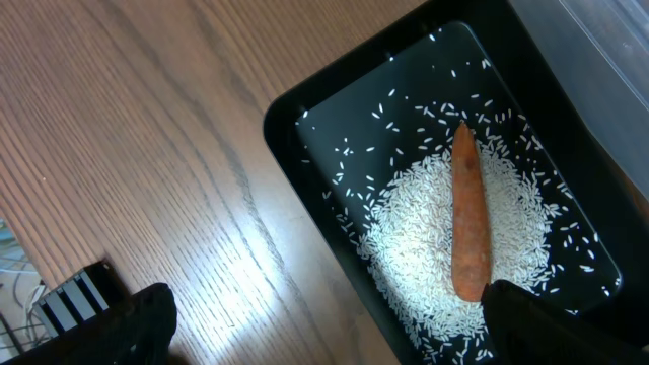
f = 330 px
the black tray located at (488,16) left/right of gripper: right
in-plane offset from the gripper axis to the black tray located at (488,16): 115 millimeters to the right, then 76 millimeters up
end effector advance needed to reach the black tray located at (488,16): 191 millimeters
